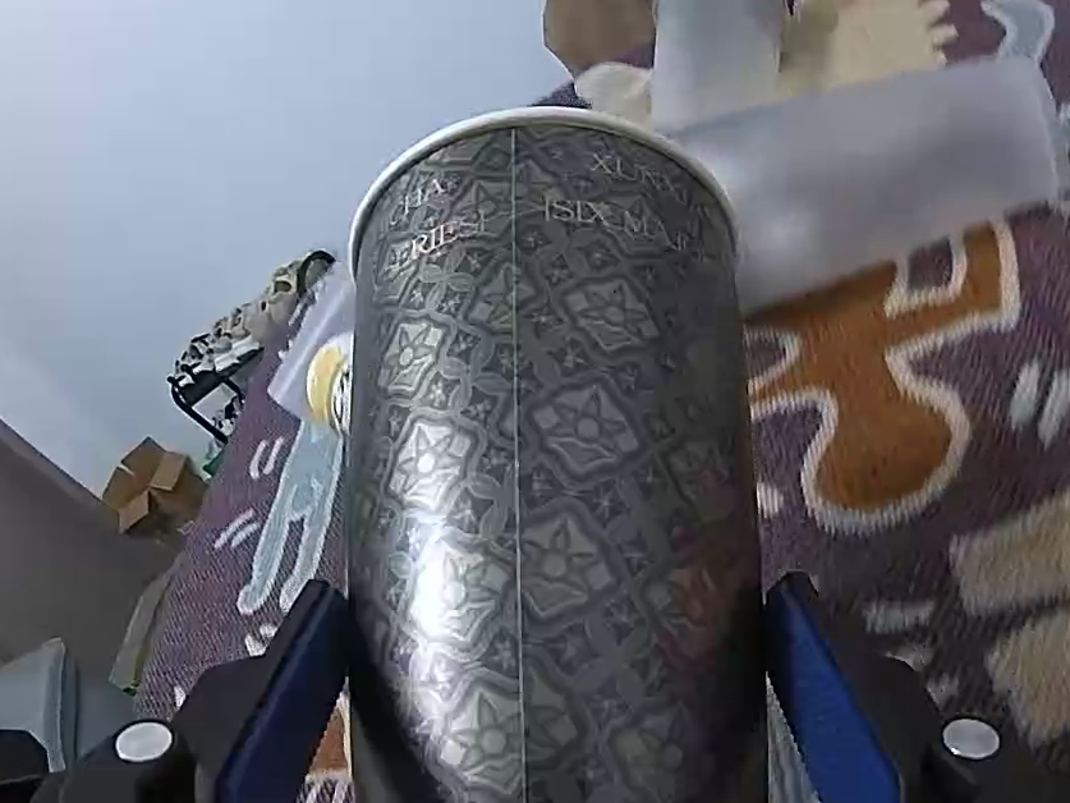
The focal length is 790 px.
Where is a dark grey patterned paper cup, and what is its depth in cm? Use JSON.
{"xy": [554, 530], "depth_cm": 9.7}
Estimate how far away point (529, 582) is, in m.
0.095
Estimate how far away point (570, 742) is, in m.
0.088
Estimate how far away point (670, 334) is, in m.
0.113
